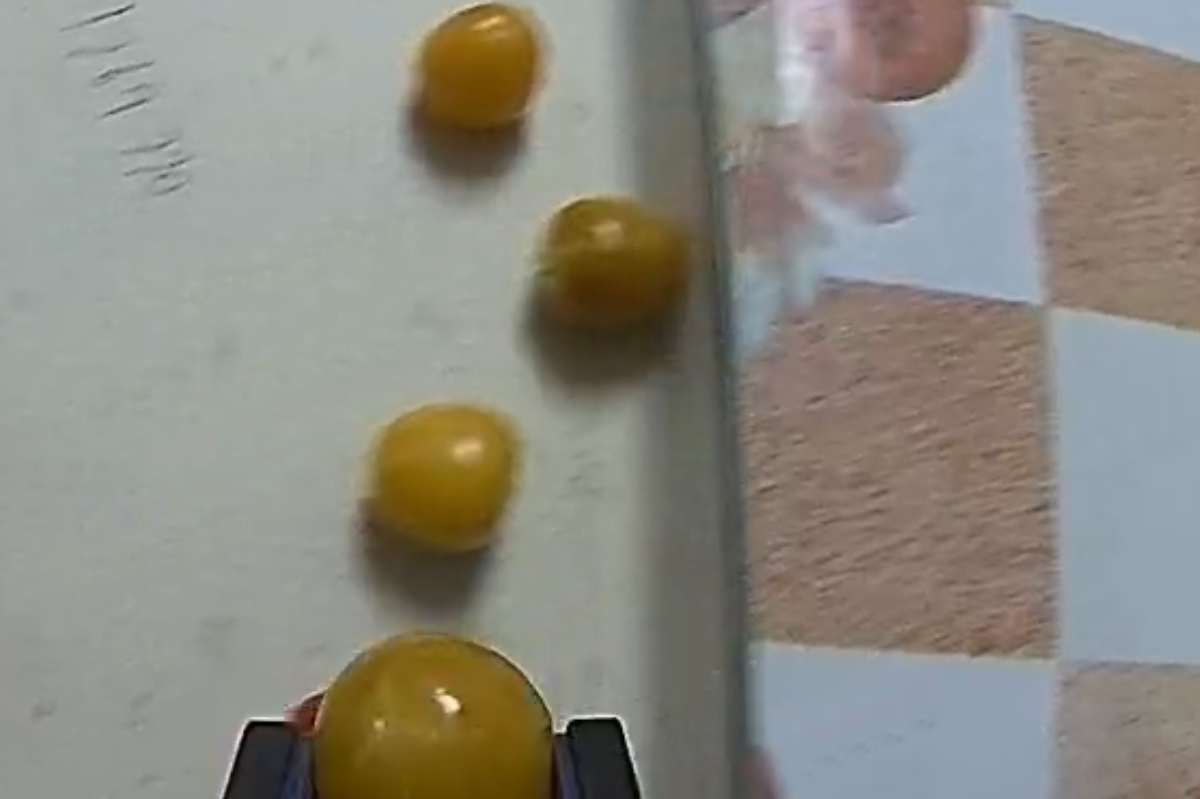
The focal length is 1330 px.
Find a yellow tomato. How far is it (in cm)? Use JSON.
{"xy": [434, 757], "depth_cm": 11.2}
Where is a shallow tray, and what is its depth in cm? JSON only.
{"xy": [690, 326], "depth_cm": 20.4}
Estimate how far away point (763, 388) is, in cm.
22.3
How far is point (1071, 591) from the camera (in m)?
0.22
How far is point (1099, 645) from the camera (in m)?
0.21
